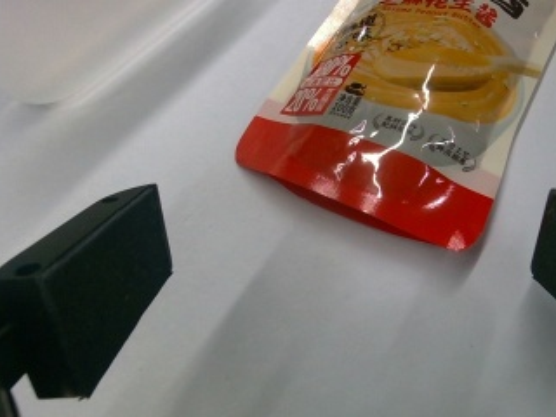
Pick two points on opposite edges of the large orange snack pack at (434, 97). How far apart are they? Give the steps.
True size: about 8.8 cm
Edges: (308, 45), (514, 130)
Size in the image = sqrt((514 - 308)^2 + (130 - 45)^2) = 223 px
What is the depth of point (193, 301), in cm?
12.3
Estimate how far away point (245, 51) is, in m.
0.17
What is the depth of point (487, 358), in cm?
10.4
